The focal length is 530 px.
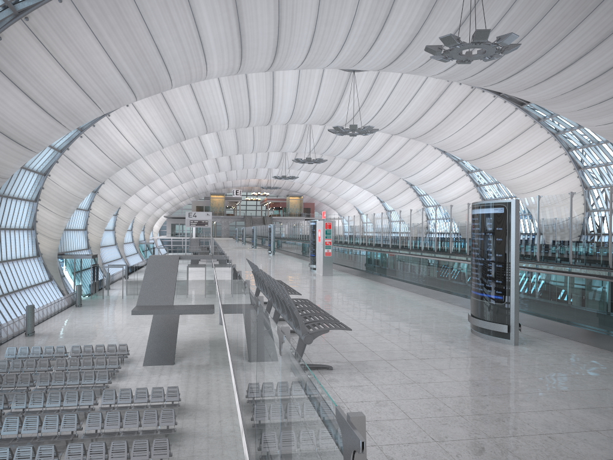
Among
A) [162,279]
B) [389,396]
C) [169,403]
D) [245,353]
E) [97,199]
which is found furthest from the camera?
[97,199]

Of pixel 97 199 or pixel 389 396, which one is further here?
pixel 97 199

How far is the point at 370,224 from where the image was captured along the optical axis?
21544 mm

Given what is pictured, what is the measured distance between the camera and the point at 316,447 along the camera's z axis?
4.42ft

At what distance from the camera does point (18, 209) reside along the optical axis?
3859 cm

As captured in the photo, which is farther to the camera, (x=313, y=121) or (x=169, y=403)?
(x=313, y=121)

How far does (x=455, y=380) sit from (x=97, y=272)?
4901cm

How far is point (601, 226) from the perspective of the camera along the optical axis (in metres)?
8.93

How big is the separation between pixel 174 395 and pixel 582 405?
16463 mm

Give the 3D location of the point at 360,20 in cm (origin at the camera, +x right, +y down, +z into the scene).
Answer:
(281, -1087, 2751)

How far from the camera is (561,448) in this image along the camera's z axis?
140 inches

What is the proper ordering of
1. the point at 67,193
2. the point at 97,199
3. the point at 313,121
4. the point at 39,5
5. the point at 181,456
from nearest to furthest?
the point at 181,456 → the point at 39,5 → the point at 67,193 → the point at 313,121 → the point at 97,199

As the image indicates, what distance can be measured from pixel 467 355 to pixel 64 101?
25.7m

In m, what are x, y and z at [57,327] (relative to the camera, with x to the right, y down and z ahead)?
(-16.42, 6.41, 34.96)

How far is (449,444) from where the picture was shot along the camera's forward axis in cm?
361

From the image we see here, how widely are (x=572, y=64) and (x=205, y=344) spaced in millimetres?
26594

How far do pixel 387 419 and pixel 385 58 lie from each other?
100 ft

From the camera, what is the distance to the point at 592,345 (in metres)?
6.83

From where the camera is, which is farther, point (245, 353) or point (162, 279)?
point (162, 279)

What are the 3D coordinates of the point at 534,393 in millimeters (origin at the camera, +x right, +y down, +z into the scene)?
(2051, 1471, 4768)

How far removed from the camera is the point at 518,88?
35.0 meters

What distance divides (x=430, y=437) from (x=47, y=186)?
44.1 metres

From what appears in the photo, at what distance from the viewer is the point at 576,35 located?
2867cm
